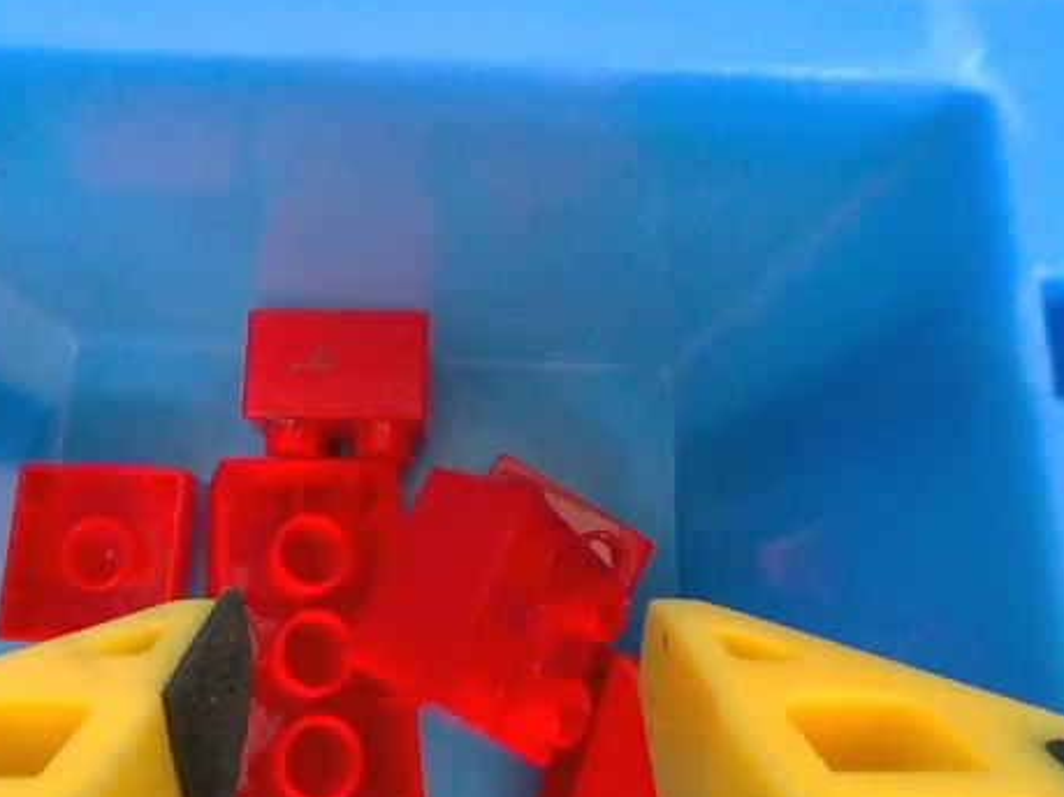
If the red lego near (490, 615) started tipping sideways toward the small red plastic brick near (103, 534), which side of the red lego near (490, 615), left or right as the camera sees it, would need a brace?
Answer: left
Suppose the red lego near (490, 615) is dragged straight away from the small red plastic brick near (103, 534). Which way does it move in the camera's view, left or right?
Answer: right
